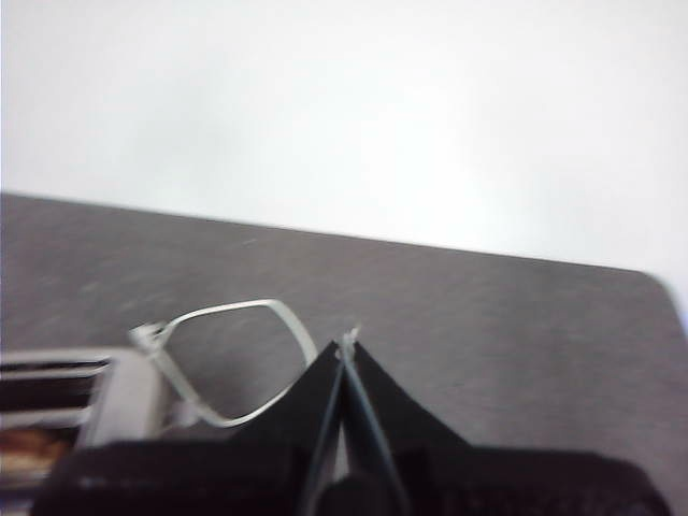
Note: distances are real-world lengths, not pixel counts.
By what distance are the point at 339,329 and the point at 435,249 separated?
0.252 m

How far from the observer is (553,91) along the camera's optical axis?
672mm

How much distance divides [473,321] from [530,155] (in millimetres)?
273

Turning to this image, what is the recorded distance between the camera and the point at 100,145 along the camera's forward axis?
845 millimetres

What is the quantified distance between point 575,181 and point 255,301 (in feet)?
1.777

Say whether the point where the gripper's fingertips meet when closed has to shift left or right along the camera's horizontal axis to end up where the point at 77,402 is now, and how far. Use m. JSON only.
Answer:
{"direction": "left", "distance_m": 0.258}

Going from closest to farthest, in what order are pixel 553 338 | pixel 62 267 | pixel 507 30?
pixel 507 30
pixel 553 338
pixel 62 267

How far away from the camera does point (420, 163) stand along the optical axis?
781 millimetres

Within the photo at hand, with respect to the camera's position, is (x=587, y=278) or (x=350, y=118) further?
(x=587, y=278)

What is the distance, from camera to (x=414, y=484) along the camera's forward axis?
0.064 metres

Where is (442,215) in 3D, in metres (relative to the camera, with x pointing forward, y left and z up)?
(0.847, -0.157, 0.072)

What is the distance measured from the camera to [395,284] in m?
0.822

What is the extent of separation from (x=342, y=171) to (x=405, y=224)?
0.503ft

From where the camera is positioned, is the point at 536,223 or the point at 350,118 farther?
the point at 536,223

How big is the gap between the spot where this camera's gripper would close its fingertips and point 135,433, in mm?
382

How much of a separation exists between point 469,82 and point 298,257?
400 millimetres

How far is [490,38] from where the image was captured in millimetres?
637

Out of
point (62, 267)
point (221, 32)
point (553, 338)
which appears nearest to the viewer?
point (221, 32)

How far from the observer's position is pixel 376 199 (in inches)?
33.20

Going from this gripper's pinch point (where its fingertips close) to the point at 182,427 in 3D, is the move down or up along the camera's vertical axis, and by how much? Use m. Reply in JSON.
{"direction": "down", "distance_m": 0.196}

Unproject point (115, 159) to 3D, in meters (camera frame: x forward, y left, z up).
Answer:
(0.863, 0.420, 0.172)

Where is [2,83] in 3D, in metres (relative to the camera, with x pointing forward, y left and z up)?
(0.792, 0.573, 0.284)

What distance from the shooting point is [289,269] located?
837 millimetres

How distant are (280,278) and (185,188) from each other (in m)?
0.251

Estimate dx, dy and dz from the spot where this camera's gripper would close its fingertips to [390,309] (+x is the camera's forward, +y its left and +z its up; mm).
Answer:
(651, -62, -60)

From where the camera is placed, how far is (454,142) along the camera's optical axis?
2.448ft

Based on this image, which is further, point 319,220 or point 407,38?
point 319,220
